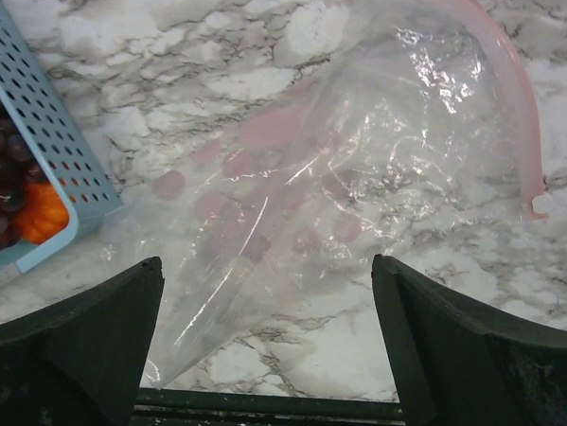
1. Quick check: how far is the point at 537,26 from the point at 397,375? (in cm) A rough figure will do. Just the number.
31
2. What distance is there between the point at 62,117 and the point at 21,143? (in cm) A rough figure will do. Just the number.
7
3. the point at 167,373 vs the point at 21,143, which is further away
point at 167,373
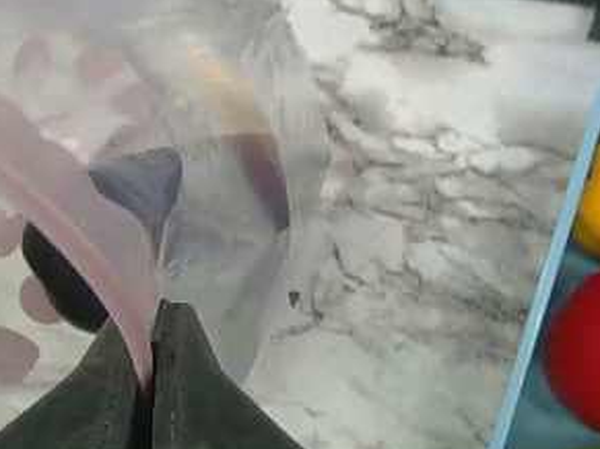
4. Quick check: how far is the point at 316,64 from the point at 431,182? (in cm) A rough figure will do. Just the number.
10
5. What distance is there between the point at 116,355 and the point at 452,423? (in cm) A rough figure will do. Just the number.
36
